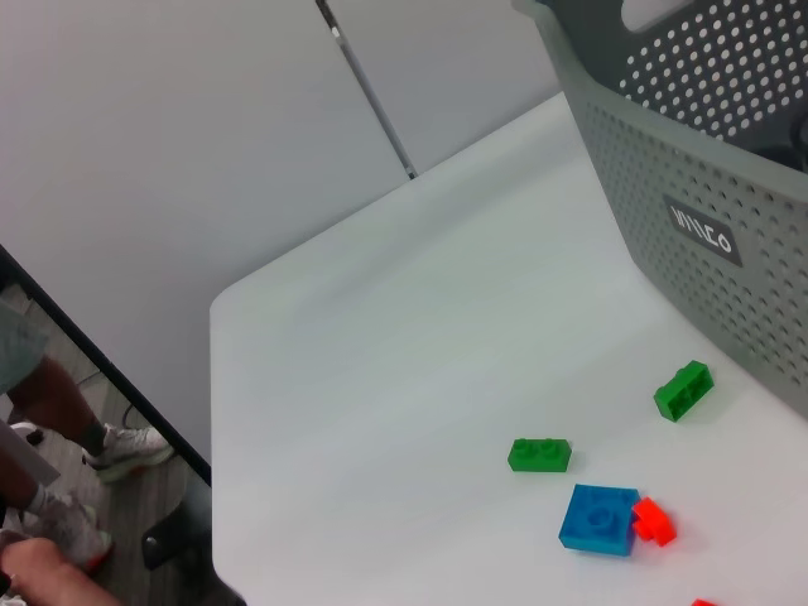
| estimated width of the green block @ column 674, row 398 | 0.018 m |
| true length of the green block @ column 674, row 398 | 0.034 m |
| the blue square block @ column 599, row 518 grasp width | 0.031 m |
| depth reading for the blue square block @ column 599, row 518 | 0.366 m |
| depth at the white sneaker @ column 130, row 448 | 2.007 m |
